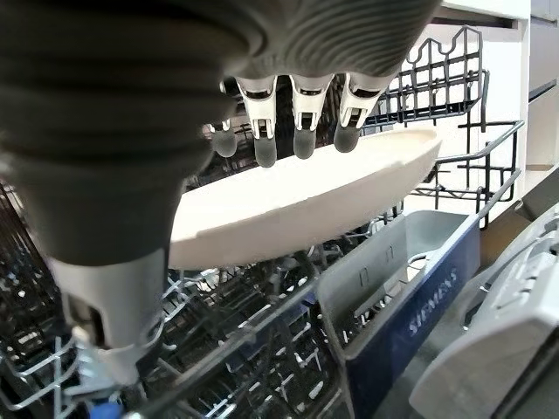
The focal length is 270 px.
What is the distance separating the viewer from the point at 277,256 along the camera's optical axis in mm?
107

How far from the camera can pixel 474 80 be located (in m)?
0.32

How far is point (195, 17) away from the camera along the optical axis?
0.146 feet

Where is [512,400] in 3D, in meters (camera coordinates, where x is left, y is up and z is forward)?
(-0.086, -0.062, 0.097)

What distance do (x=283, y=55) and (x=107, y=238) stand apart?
2.38 inches

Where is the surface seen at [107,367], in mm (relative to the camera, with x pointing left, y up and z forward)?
(43, -39, 75)

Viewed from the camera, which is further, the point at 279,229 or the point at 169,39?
the point at 279,229

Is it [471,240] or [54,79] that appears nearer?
[54,79]

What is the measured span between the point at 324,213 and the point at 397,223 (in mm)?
153

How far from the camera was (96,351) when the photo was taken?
0.234ft

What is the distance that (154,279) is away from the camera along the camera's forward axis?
0.07 metres

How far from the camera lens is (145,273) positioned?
0.07 m

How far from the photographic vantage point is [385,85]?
101 millimetres

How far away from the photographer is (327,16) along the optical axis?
2.31 inches

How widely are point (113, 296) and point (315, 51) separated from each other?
0.08 metres

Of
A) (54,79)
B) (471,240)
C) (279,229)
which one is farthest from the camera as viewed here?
(471,240)

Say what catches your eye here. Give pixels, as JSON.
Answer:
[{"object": "blue-grey plastic cutlery basket", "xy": [392, 297]}]

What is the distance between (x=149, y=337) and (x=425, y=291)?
0.552 feet
